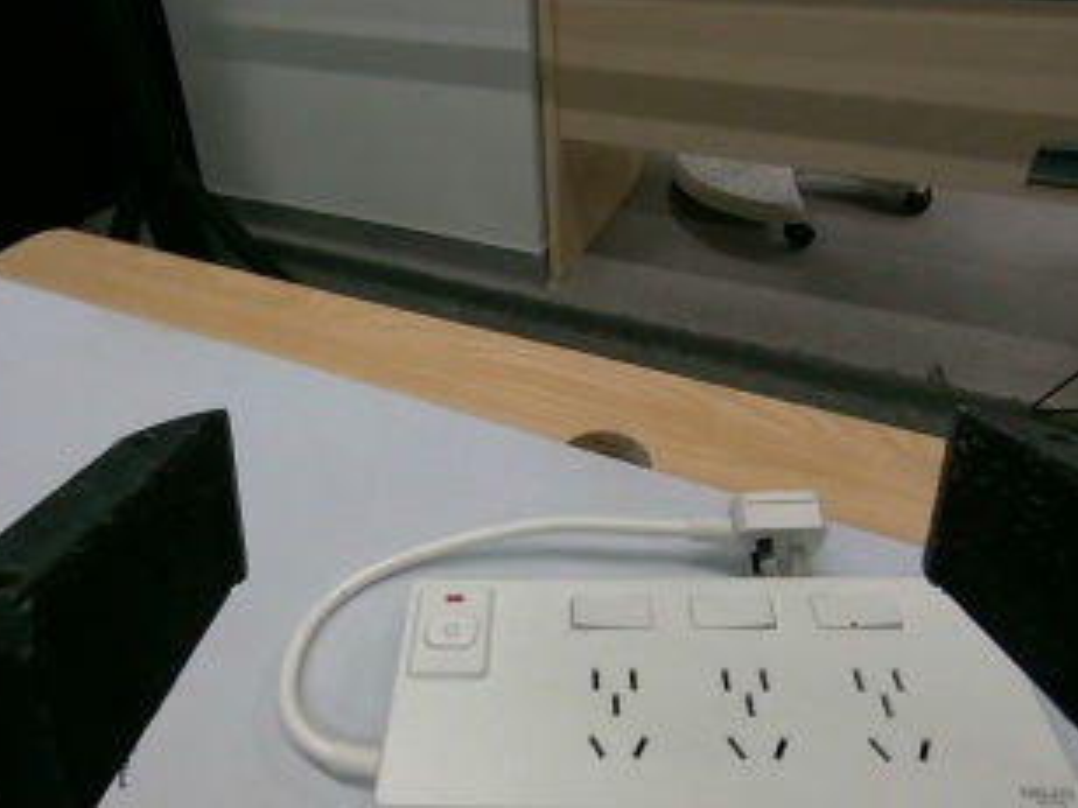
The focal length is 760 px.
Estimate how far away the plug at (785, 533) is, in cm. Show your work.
Actual size ≈ 3.6 cm
Endpoints: (733, 533), (824, 533)
Size in pixels = 824 - 733 = 91 px
Depth = focal length × actual size / size in pixels = 760 × 3.6 / 91 = 30.1 cm
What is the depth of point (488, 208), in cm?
164.5
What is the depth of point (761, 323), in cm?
154.1
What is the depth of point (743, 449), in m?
0.41
